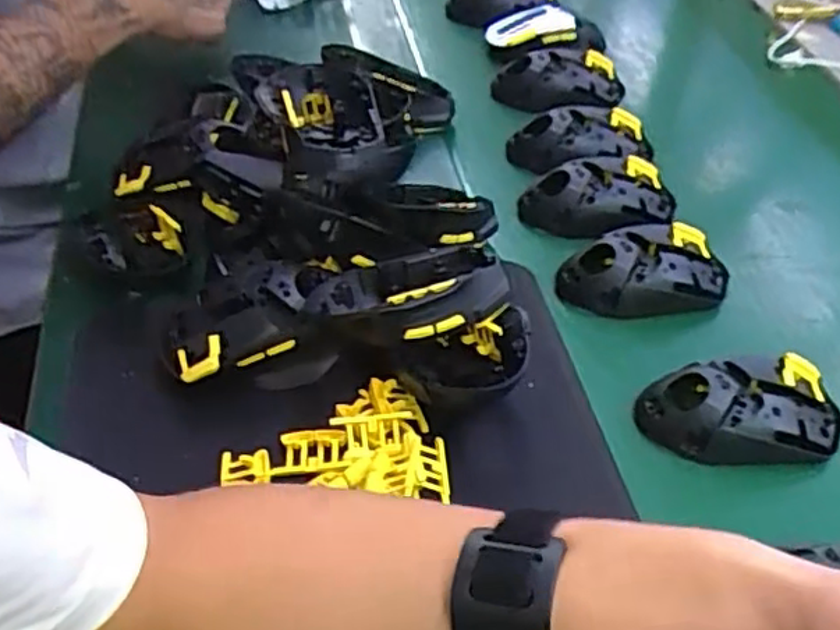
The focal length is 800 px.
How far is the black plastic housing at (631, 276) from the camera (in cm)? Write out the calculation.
Opposite edges: (554, 289), (728, 270)
Actual size ~ 12.0 cm
Apparent size = sqrt((728 - 554)**2 + (289 - 270)**2) = 175 px
Depth = focal length * actual size / apparent size = 800 * 12.0 / 175 = 54.9 cm
